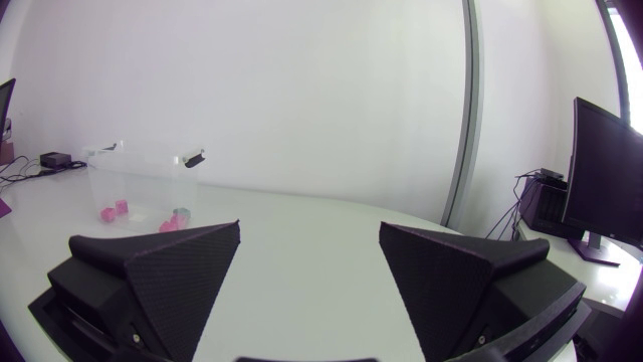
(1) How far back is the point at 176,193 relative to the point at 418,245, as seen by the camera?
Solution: 298 mm
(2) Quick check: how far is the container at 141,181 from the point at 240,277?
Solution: 256 mm
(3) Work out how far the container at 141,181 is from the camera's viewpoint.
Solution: 342 mm
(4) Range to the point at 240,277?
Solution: 339 mm
